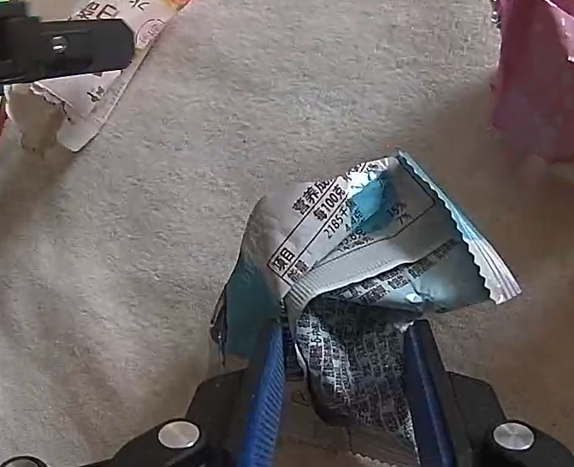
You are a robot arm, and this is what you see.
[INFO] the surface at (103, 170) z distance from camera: 8.4 inches
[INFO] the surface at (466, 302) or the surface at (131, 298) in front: the surface at (466, 302)
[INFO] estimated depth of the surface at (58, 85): 7.7 inches
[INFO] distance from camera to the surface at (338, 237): 4.6 inches
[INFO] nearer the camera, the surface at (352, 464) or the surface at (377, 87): the surface at (352, 464)
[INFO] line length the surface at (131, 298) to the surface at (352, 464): 3.9 inches
